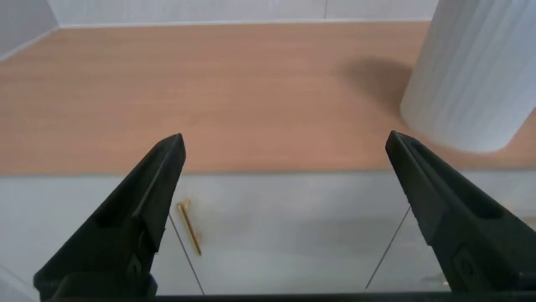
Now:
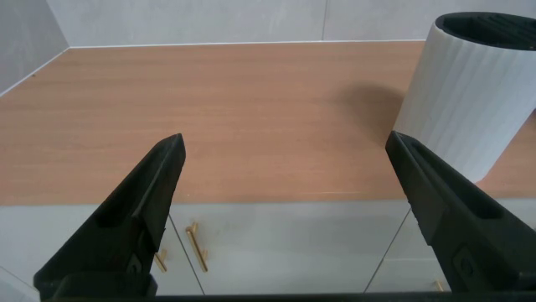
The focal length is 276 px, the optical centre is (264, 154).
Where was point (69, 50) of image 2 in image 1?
[60, 29]
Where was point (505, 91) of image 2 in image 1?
out of view
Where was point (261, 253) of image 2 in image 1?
[261, 236]
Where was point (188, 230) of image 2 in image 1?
[179, 204]
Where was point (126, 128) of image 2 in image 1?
[114, 100]
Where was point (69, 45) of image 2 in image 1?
[59, 24]
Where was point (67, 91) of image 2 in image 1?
[54, 66]
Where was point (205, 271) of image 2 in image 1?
[199, 255]
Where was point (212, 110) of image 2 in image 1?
[208, 82]
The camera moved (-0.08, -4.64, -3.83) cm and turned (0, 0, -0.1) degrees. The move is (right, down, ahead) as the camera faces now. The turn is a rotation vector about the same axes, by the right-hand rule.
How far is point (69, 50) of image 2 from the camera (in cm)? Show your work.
Match in image 1: (60, 29)
Lens distortion: small
Corrected for the turn = (60, 29) rotated by (0, 0, 0.1) degrees = (60, 29)
Parallax in y = 29 - 50 = -21 px
Pixels from centre = 29 - 154 = -125 px
Depth = (focal length × move down - pixels from centre × move ahead) / parallax = (276 × (-4.64) - (-125) × (-3.83)) / (-21) = (-1280.64 - 478.75) / (-21) = -1759.39 / (-21) = 83.8 cm
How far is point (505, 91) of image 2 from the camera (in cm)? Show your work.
Match in image 1: out of view, so can't triangulate
Depth ≈ 30.8 cm
